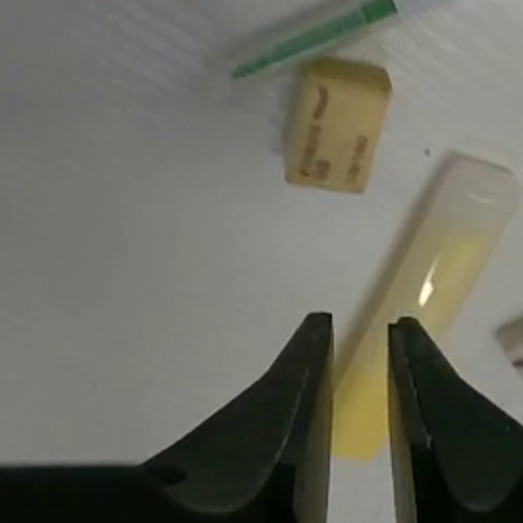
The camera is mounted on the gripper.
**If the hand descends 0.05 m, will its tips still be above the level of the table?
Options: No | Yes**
Yes

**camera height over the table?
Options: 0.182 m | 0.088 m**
0.182 m

